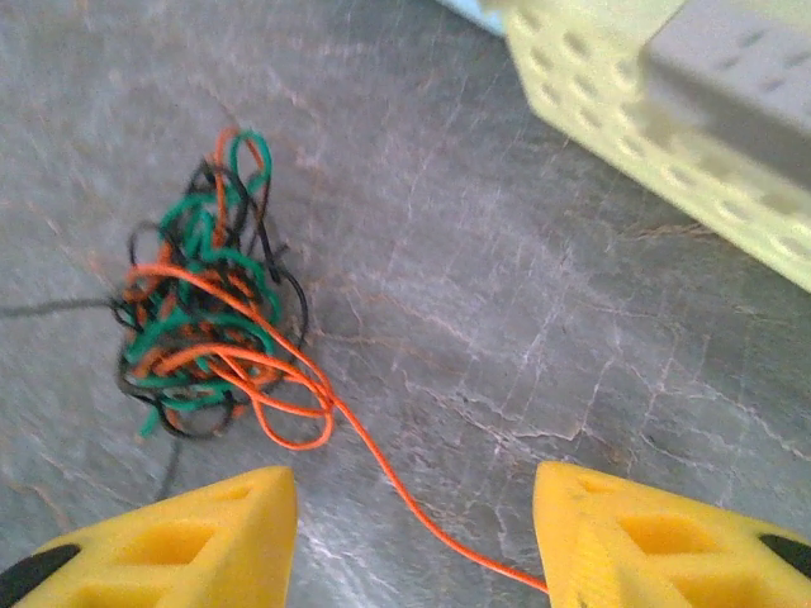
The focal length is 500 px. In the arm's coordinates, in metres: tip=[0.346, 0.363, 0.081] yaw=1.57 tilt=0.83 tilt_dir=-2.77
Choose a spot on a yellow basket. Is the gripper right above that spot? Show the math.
Yellow basket: at (575, 50)
Where the gripper would land: (488, 475)
Offset right in the picture ≈ 0.038 m
Offset up in the picture ≈ 0.089 m
Picture right, in the arm's axes = (cos(yaw), sin(yaw)) = (cos(1.57), sin(1.57)) = (0.001, 1.000)
Picture up, in the arm's axes = (-sin(yaw), cos(yaw)) = (-1.000, 0.001)
Move = offset right × picture right + offset up × picture up = 0.038 × (0.001, 1.000) + 0.089 × (-1.000, 0.001) = (-0.089, 0.038) m
Target = tip + move = (0.346, 0.363) + (-0.089, 0.038) = (0.257, 0.401) m
Distance to move = √((-0.089)² + 0.038²) = 0.097 m
Lined up (within 0.02 m)? 0.097 ≥ 0.02, so no
